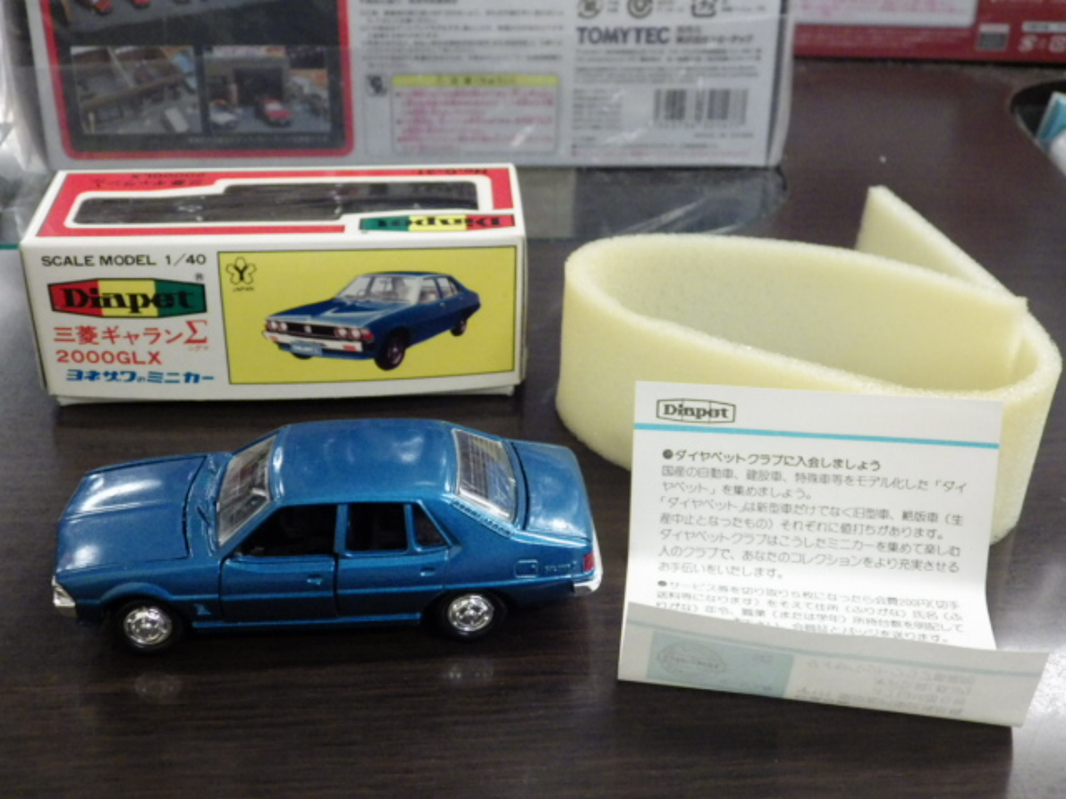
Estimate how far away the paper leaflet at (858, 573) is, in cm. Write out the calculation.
Edge pixels: (617, 662), (1046, 659)
True size ≈ 8.5 cm
Apparent size = √((1046 - 617)² + (662 - 659)²) = 429 px
Focal length ≈ 1540 px
Depth = focal length × true size / apparent size = 1540 × 8.5 / 429 = 30.5 cm
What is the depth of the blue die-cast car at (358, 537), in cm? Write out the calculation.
Edge pixels: (57, 544), (593, 523)
True size ≈ 11.0 cm
Apparent size = √((593 - 57)² + (544 - 523)²) = 536 px
Depth = focal length × true size / apparent size = 1540 × 11.0 / 536 = 31.6 cm
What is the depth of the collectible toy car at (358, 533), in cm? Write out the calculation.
Edge pixels: (58, 544), (594, 520)
True size ≈ 11.0 cm
Apparent size = √((594 - 58)² + (544 - 520)²) = 537 px
Depth = focal length × true size / apparent size = 1540 × 11.0 / 537 = 31.5 cm
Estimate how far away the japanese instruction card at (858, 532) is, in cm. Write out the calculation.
Edge pixels: (619, 654), (1047, 654)
True size ≈ 8.5 cm
Apparent size = 1047 - 619 = 428 px
Depth = focal length × true size / apparent size = 1540 × 8.5 / 428 = 30.6 cm
